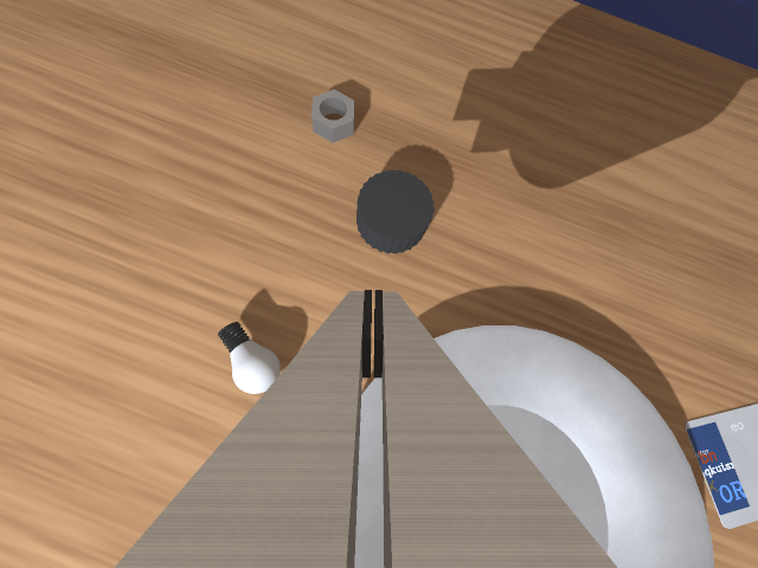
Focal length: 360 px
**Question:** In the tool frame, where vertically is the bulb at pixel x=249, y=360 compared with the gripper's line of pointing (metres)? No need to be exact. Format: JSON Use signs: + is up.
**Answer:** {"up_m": -0.05}

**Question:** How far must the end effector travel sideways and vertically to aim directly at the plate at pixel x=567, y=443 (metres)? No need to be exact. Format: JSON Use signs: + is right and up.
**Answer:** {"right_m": 0.10, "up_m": -0.10}

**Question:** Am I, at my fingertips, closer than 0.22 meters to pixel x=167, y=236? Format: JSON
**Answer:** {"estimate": true}

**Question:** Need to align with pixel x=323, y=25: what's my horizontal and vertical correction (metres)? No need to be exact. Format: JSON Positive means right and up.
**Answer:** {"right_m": -0.04, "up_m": 0.09}

